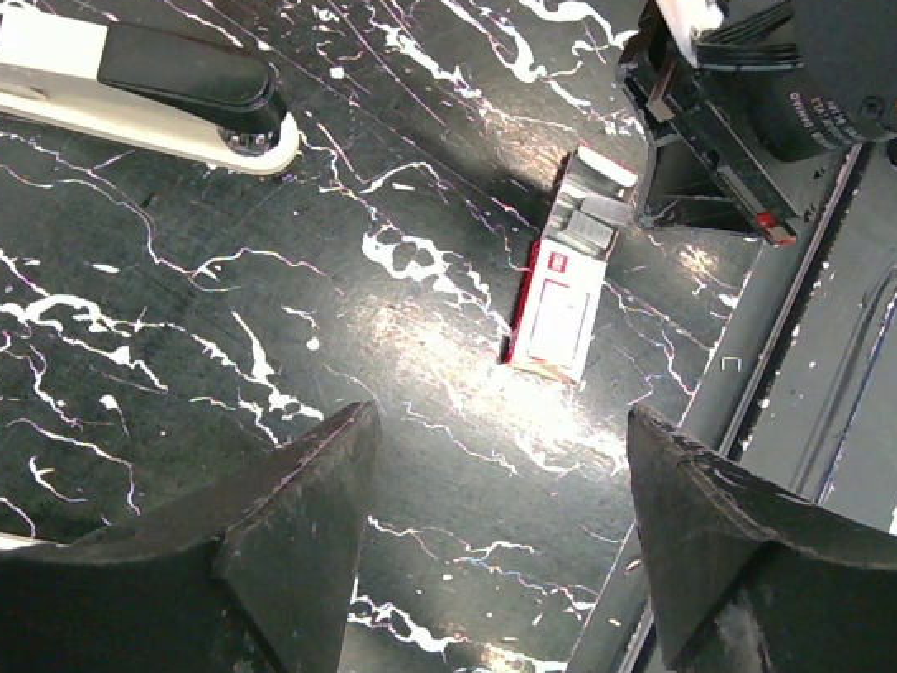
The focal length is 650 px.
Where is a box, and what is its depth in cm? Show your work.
Position in the image: (592, 209)
Opposite edges: (538, 373), (605, 158)
Size in the image = √((605 − 538)² + (373 − 158)²) = 225 px
Real size ≈ 12.4 cm
Distance from the camera = focal length × real size / size in the image = 650 × 12.4 / 225 = 35.8 cm
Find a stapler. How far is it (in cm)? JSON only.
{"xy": [195, 100], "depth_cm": 24.7}
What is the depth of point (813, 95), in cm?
20.8
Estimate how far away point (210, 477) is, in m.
0.292
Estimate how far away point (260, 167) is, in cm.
30.2
